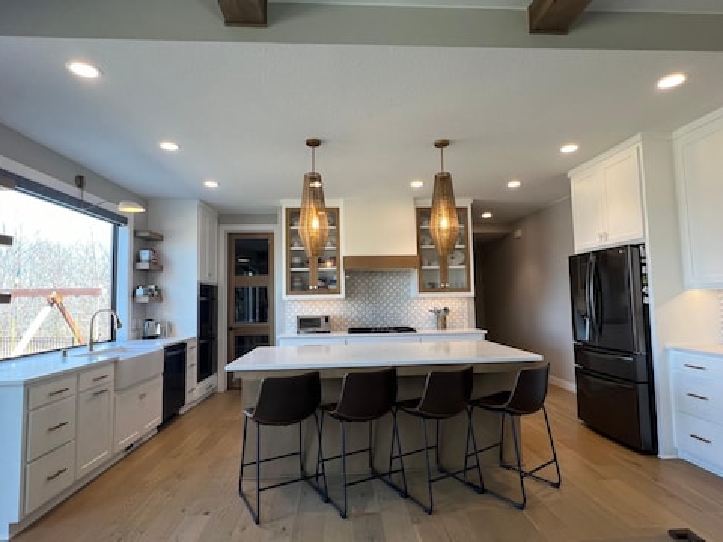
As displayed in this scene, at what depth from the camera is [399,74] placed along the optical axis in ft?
7.70

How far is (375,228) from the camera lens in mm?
5186

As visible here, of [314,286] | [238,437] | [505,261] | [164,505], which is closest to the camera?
[164,505]

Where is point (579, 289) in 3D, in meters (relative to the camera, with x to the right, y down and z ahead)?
(2.11, 0.18, 3.95)

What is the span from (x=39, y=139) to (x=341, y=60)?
2.62 metres

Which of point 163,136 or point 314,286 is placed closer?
point 163,136

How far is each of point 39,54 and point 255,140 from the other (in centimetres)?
141

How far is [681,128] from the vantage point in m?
3.21

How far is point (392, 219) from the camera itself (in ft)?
17.1

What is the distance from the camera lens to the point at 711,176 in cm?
302

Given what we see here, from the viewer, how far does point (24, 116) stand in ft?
9.28

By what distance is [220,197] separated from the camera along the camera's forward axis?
5.11 meters

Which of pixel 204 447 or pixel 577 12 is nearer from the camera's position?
pixel 577 12

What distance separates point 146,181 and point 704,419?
540cm

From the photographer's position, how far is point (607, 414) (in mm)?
3587

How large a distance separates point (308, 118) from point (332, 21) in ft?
2.80

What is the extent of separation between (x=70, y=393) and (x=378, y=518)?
216 centimetres

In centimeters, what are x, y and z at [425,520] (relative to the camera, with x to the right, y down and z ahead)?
(37, 146, 239)

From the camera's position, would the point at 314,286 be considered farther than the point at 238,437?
Yes

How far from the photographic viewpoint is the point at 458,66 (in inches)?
89.6

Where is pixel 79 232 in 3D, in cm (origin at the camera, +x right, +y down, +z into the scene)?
(-274, -37, 399)

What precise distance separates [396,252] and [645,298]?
2.68 metres

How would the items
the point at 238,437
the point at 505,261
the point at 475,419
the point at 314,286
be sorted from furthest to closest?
the point at 505,261
the point at 314,286
the point at 238,437
the point at 475,419
